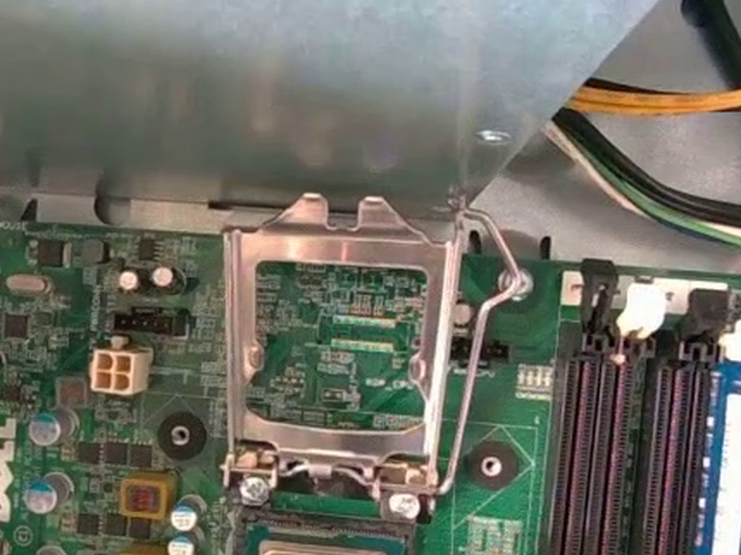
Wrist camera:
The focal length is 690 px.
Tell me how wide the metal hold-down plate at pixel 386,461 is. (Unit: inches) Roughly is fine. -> 2 inches
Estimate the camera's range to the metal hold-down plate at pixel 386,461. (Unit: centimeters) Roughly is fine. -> 16 centimeters
